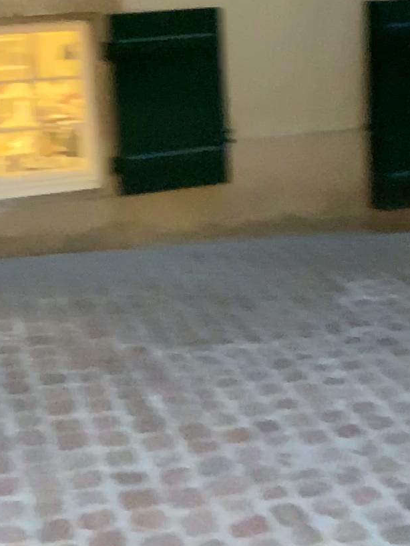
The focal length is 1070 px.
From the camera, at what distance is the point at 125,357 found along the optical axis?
3644mm

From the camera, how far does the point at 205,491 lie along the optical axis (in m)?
2.79

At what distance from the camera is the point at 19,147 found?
5.00 meters

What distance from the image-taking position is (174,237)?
4.97 m

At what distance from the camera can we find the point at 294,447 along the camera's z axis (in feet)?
9.86

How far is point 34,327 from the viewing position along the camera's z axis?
3.92 metres

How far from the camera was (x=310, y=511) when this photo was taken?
268 centimetres

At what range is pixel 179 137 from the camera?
4906 mm

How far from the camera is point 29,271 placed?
14.9ft
